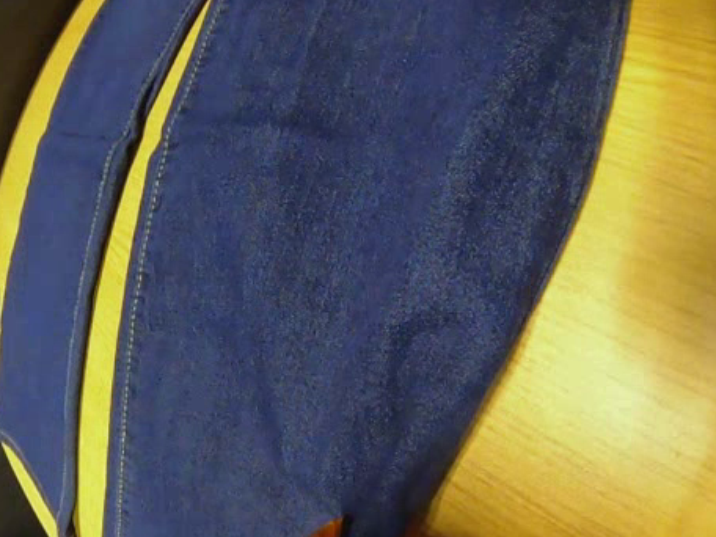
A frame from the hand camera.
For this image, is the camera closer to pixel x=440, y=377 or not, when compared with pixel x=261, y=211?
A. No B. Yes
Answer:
B.
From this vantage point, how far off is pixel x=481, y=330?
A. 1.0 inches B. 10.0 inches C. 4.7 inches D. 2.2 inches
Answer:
C.
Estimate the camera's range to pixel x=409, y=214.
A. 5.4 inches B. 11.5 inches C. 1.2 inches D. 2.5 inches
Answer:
A.
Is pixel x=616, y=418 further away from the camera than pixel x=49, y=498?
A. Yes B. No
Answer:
B.
